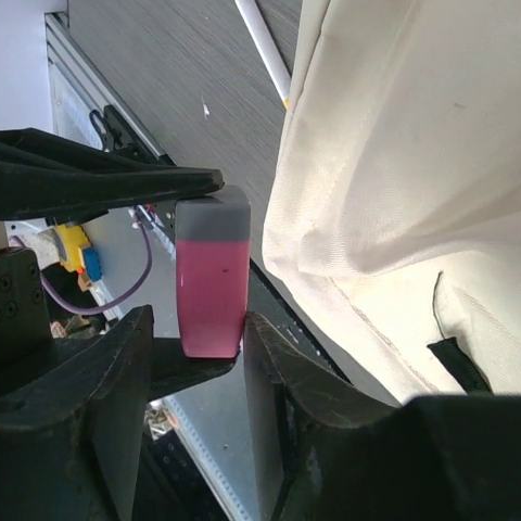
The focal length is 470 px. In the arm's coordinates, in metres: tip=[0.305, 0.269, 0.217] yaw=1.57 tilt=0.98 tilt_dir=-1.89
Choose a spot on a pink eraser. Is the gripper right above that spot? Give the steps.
Pink eraser: pixel (211, 217)
Where the gripper would land: (389, 224)
Offset right in the picture ≈ 0.002 m
Offset up in the picture ≈ 0.035 m
Picture right, in the arm's axes = (cos(yaw), sin(yaw)) = (cos(1.57), sin(1.57)) = (0.001, 1.000)
Picture up, in the arm's axes = (-sin(yaw), cos(yaw)) = (-1.000, 0.001)
Move = offset right × picture right + offset up × picture up = 0.002 × (0.001, 1.000) + 0.035 × (-1.000, 0.001) = (-0.035, 0.002) m
Target = tip + move = (0.305, 0.269) + (-0.035, 0.002) = (0.270, 0.271) m
Distance to move = √((-0.035)² + 0.002²) = 0.035 m
Lined up (within 0.02 m)? 0.035 ≥ 0.02, so no
